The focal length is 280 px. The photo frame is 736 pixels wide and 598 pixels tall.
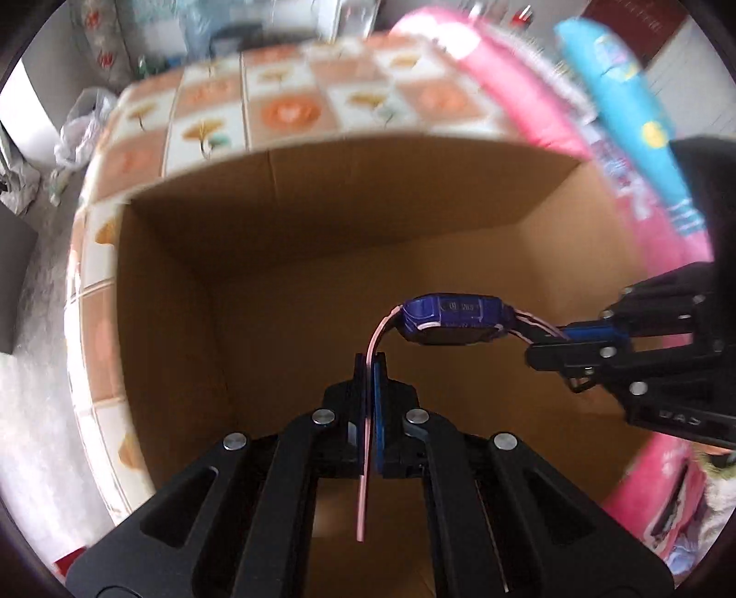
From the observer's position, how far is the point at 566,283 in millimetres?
219

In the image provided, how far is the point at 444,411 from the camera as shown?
0.19 m

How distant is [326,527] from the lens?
14.6 cm

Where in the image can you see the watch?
[453,318]

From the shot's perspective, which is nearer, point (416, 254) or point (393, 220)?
point (393, 220)

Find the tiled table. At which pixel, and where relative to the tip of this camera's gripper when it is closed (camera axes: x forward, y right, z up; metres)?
(285, 115), offset (0.128, -0.093, 0.231)

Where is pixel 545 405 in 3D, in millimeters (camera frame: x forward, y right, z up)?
(206, 160, -102)

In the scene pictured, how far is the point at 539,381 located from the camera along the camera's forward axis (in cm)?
21.2

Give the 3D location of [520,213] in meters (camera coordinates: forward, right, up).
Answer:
(0.234, 0.143, 0.075)

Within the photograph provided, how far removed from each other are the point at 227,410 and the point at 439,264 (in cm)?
19.0

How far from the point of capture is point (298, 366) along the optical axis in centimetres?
18.0

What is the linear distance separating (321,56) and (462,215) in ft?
1.18

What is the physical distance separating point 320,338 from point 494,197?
0.546 feet

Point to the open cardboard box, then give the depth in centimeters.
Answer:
[193, 285], 15.6 centimeters

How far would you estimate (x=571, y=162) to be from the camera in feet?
0.54

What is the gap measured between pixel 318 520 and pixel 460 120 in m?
0.43

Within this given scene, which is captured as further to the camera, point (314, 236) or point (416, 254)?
point (416, 254)

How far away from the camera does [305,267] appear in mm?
202

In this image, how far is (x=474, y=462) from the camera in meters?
0.06
